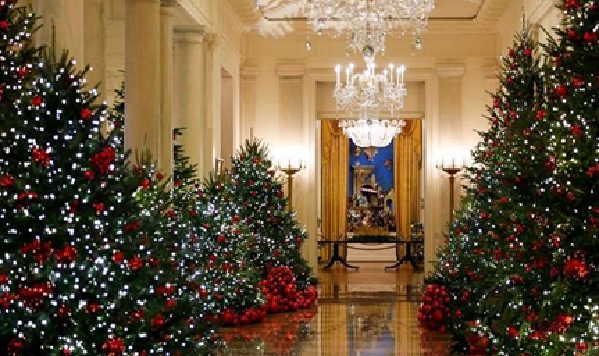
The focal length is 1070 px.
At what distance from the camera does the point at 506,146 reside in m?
9.84

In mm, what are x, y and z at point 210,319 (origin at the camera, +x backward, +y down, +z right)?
(-7731, 1014, -638)

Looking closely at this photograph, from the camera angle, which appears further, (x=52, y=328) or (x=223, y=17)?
(x=223, y=17)

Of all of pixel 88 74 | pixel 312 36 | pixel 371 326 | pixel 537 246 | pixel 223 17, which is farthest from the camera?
pixel 312 36

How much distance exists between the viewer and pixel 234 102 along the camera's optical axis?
65.3 ft

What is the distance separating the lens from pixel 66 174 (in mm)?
6520

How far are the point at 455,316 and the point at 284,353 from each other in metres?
1.89

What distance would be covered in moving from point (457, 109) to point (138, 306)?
1489 centimetres

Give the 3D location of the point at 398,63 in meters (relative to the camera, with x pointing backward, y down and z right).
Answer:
(-20.88, -2.25, 1.94)

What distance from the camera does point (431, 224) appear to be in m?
20.6

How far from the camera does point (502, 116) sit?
11824 mm

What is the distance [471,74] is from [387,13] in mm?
8565

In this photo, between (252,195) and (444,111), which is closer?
(252,195)

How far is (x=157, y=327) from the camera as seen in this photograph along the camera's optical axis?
6702 millimetres

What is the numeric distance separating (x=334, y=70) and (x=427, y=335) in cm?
919

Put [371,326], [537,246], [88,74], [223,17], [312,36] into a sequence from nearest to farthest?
[537,246]
[88,74]
[371,326]
[223,17]
[312,36]

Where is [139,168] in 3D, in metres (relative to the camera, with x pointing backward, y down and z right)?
(-7.08, -0.06, -1.05)

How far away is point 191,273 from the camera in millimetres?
8396

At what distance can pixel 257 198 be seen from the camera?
640 inches

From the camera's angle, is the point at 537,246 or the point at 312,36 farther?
the point at 312,36

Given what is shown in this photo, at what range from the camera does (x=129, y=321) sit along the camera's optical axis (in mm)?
6466

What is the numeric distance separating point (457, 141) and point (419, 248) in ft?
18.1

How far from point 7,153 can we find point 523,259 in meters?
3.85
